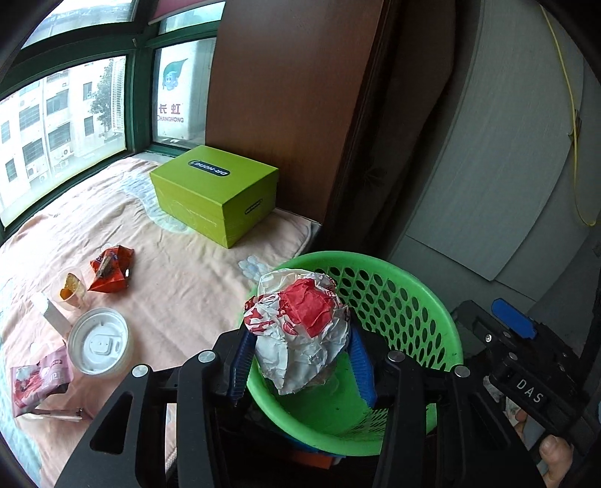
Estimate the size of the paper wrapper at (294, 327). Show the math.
Actual span ≈ 4.6 cm
Opposite edges: (256, 343), (346, 307)
Span in pixels = √((346 - 256)² + (343 - 307)²) = 97 px
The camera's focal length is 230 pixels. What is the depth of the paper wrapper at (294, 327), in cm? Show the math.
Depth = focal length × actual span / span in pixels = 230 × 4.6 / 97 = 10.9 cm
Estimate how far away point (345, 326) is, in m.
0.10
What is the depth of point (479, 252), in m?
0.54
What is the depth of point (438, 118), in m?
0.47
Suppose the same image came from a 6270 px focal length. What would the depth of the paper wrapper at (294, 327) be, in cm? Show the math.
Depth = focal length × actual span / span in pixels = 6270 × 4.6 / 97 = 297.3 cm
